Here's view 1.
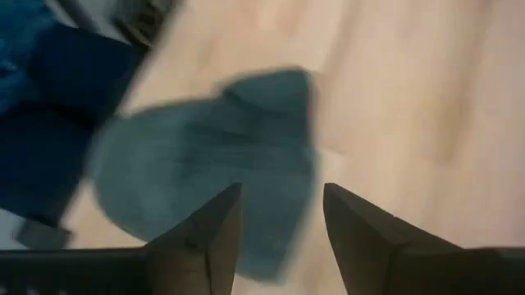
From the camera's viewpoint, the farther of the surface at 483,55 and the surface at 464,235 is the surface at 483,55.
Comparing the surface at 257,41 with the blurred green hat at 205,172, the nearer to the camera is the blurred green hat at 205,172.
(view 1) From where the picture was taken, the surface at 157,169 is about 10.3 inches away.
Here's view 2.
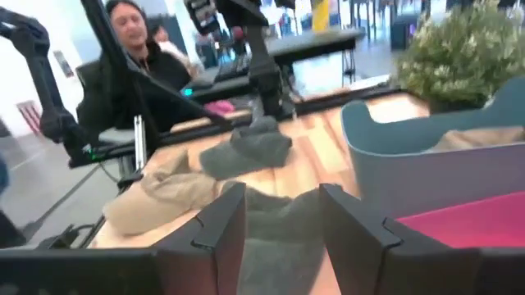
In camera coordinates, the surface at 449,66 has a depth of 15.7 inches.
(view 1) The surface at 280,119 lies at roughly 10.3 inches from the camera.
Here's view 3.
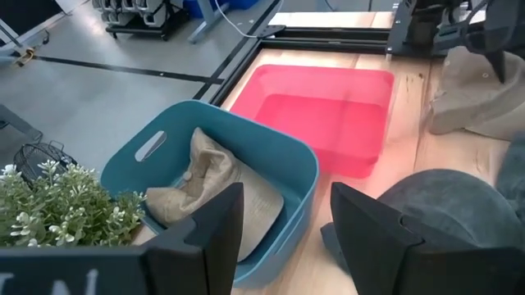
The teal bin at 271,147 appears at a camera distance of 14.6 inches.
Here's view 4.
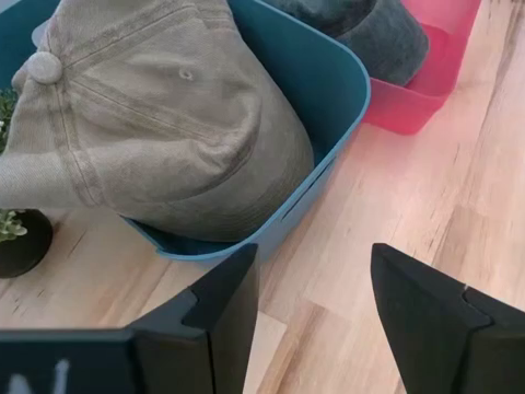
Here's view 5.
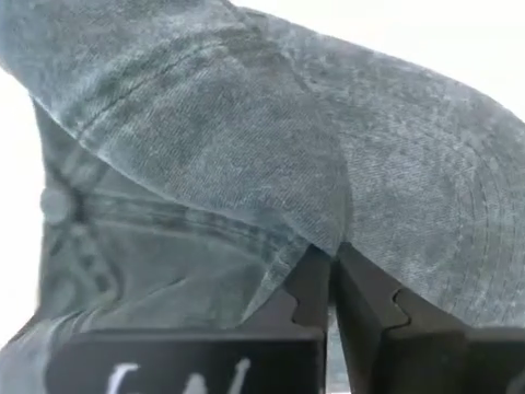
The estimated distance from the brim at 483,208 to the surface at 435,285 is 1.3 inches.
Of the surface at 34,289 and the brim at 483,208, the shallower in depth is the brim at 483,208.
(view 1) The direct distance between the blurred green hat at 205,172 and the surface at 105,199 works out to 4.1 inches.
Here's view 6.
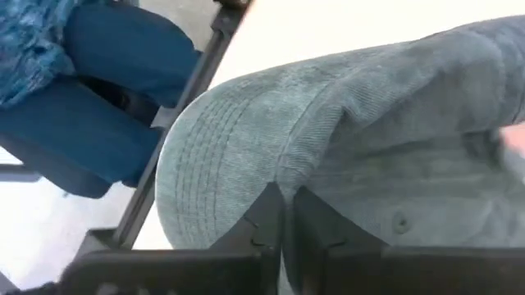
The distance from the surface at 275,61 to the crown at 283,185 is 5.1 inches.
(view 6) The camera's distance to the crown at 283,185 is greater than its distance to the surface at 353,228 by 1.3 inches.
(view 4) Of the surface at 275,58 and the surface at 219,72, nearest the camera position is the surface at 219,72.
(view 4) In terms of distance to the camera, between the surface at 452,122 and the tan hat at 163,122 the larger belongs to the surface at 452,122.
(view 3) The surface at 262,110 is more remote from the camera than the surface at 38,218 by 12.3 inches.
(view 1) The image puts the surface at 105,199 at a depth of 10.3 inches.
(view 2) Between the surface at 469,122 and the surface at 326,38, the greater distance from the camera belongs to the surface at 326,38.
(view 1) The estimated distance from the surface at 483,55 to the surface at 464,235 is 7.0 inches.
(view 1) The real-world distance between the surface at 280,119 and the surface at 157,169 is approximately 5.2 inches.
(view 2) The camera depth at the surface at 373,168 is 11.4 inches.
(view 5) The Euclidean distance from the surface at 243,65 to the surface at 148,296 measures 4.0 inches.
